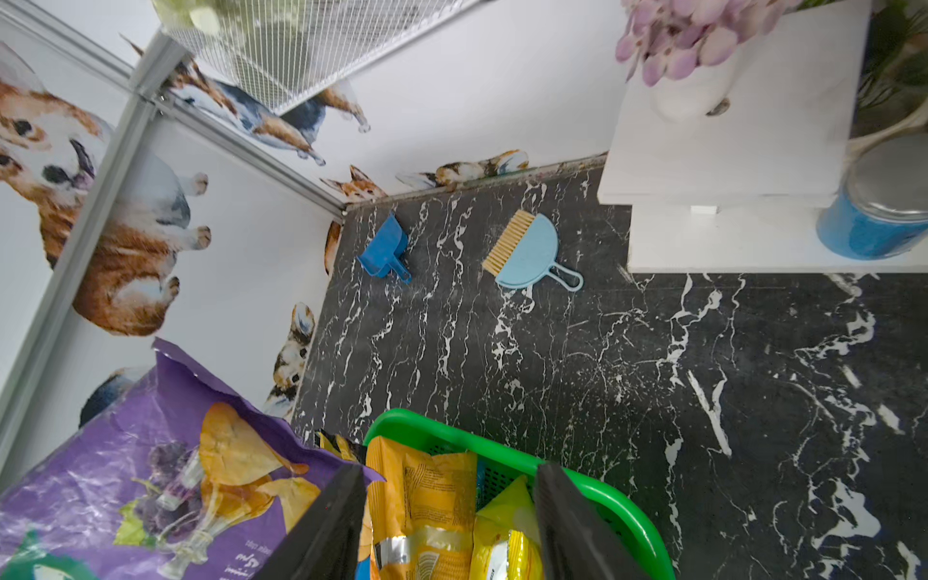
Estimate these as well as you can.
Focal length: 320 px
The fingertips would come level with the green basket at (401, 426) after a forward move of 286 millimetres.
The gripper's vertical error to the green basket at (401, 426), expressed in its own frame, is 291 millimetres down.
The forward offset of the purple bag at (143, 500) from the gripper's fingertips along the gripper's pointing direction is 41 millimetres.
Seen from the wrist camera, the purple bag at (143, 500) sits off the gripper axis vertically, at 76 millimetres down.
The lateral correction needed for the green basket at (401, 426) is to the left.
